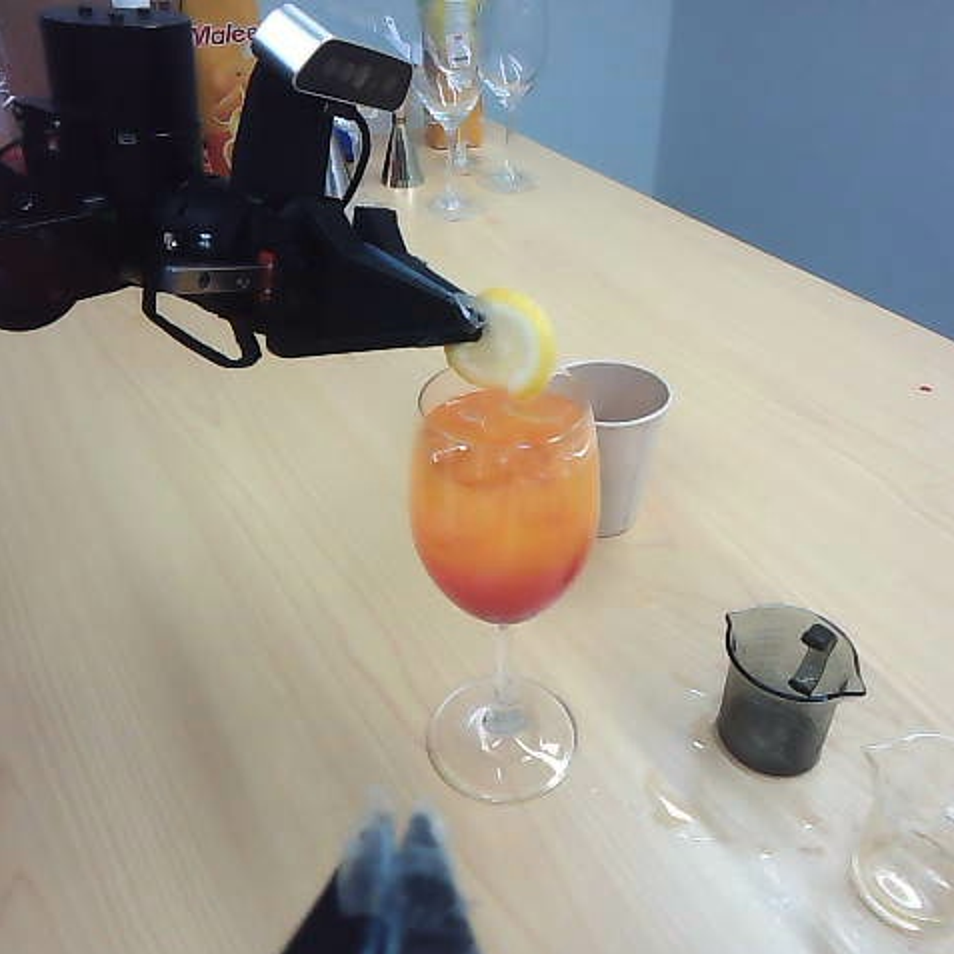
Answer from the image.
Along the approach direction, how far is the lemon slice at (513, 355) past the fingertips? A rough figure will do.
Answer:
10 inches
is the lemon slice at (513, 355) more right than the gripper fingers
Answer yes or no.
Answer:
yes
